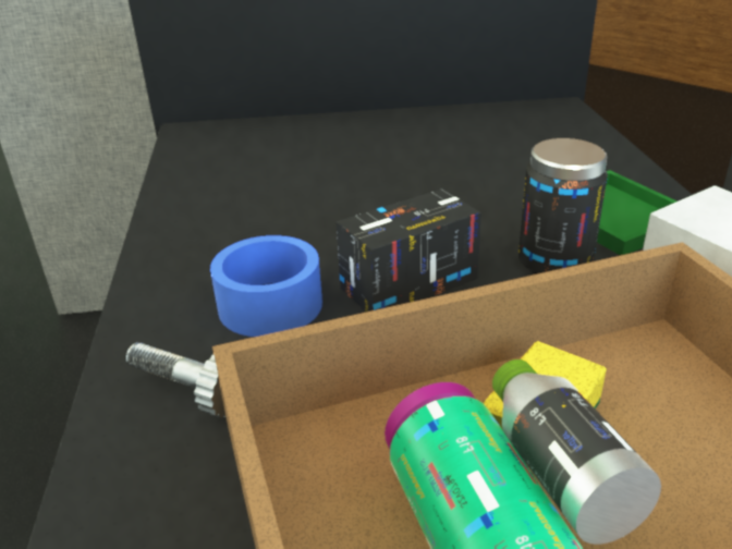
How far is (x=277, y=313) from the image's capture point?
2.006 ft

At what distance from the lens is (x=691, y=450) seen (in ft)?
1.597

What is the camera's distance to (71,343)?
1.660 metres

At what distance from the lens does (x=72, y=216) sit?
63.87 inches

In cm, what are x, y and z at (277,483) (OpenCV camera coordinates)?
(-6.0, 14.2, 48.1)

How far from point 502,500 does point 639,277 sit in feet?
0.943

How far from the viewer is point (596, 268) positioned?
1.836ft

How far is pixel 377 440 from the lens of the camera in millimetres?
509

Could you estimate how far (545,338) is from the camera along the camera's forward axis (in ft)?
1.903

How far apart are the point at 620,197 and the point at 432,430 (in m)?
0.514

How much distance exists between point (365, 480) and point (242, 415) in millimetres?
103

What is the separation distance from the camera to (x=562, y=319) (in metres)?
0.575

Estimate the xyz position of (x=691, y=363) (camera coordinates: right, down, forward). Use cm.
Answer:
(27.0, 7.4, 56.5)

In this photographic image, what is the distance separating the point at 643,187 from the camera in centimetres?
80.6

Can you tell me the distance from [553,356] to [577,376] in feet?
0.086

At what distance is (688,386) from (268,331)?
353 millimetres

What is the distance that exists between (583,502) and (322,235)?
0.475m

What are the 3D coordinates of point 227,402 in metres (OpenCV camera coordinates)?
(-0.087, 0.080, 0.446)

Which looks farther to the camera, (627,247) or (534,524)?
(627,247)
